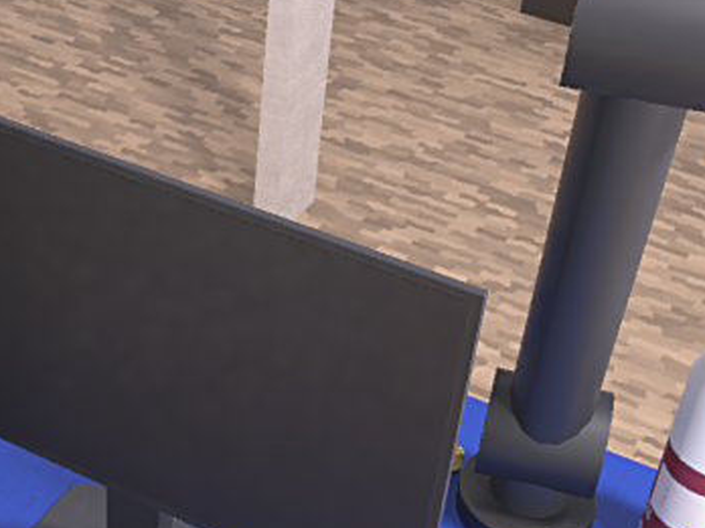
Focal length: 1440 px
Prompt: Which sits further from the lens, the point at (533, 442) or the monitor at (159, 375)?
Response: the point at (533, 442)

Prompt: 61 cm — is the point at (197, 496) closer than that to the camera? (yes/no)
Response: no

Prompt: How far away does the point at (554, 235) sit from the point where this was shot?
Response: around 116.1 cm

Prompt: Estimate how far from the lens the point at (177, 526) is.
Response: around 135.4 cm

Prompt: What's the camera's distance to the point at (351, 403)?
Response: around 105.4 cm

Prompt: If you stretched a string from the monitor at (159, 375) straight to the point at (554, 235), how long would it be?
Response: around 33.4 cm

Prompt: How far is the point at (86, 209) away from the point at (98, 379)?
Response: around 16.7 cm

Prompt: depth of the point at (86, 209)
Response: around 107.0 cm

